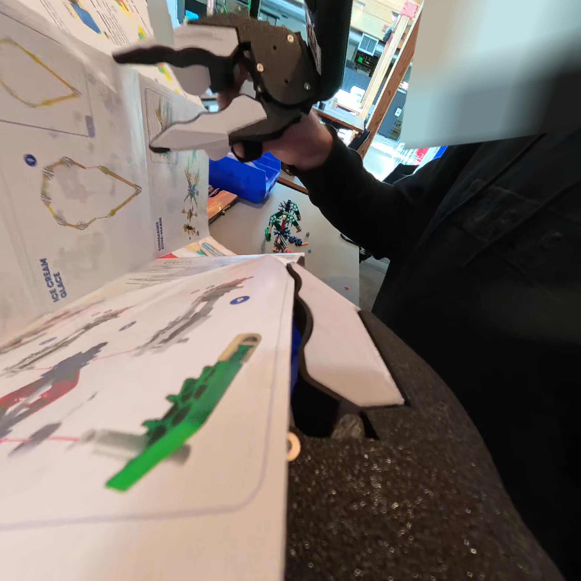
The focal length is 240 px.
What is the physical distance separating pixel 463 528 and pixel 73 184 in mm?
295

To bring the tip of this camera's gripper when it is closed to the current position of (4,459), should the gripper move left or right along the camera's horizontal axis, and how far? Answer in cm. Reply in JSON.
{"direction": "left", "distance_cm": 6.8}

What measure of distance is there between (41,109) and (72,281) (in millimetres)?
128

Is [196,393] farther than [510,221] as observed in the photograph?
No

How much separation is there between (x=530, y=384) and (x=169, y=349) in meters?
0.263

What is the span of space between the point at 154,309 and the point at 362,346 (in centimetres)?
13.8

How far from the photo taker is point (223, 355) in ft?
0.251

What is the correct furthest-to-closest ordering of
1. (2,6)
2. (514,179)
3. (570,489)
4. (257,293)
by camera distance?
(514,179) > (570,489) > (2,6) > (257,293)

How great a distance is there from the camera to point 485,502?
4.6 centimetres

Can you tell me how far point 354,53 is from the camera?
187.61 inches

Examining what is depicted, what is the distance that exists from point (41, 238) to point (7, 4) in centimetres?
14.2

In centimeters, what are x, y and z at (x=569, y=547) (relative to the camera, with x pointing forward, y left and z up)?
(17.5, -20.0, -18.4)

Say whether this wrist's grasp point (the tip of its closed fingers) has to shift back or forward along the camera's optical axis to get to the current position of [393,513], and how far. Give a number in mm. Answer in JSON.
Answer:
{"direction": "back", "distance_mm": 109}

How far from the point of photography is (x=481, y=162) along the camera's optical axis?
283 mm

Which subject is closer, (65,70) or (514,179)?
(65,70)

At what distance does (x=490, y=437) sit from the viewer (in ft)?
0.714

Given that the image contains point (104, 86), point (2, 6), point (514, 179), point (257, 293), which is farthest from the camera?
point (514, 179)

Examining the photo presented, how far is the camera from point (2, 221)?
16.8 centimetres

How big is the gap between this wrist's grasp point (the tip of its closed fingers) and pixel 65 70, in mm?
225

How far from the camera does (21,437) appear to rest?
94 millimetres

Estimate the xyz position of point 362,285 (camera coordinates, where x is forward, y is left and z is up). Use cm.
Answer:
(226.1, -66.7, 4.6)

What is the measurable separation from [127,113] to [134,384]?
0.924 ft

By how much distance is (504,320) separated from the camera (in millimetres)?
212

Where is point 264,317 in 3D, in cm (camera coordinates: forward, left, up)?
(9.1, 1.0, -1.0)

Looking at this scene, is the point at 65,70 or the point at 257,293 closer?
the point at 257,293

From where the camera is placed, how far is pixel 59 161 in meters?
0.191

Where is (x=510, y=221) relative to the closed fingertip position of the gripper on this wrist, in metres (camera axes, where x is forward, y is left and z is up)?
(0.076, -0.205, 0.049)
